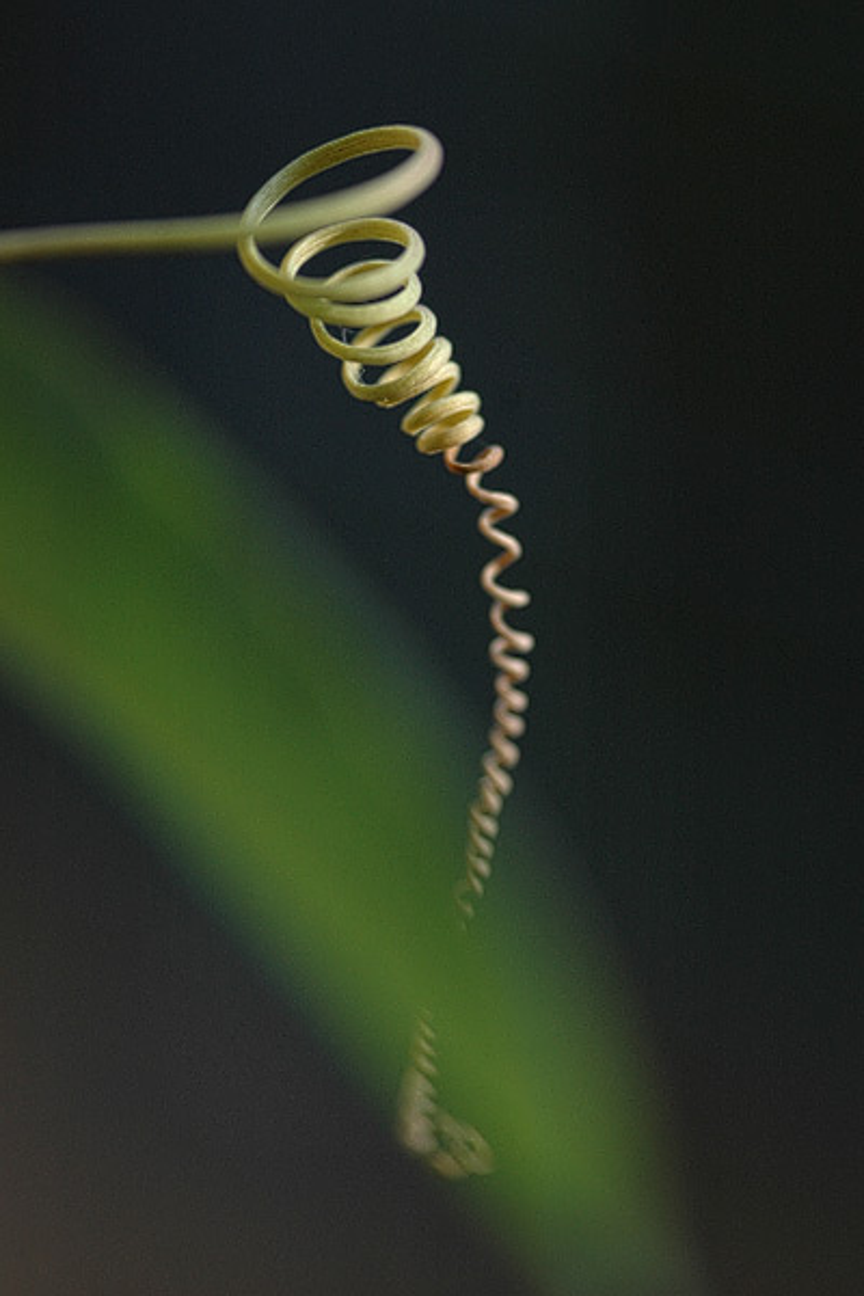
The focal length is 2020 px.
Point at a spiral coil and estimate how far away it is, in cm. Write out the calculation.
Location: (437, 422)
Opposite edges: (359, 137), (480, 1165)
Span in the image = √((480 − 359)² + (1165 − 137)²) = 1035 px
Physical span ≈ 6.0 cm
Depth = focal length × physical span ÷ span in the image = 2020 × 6.0 ÷ 1035 = 11.7 cm
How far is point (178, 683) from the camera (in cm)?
6.8
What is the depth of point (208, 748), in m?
0.068
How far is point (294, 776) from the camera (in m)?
0.068
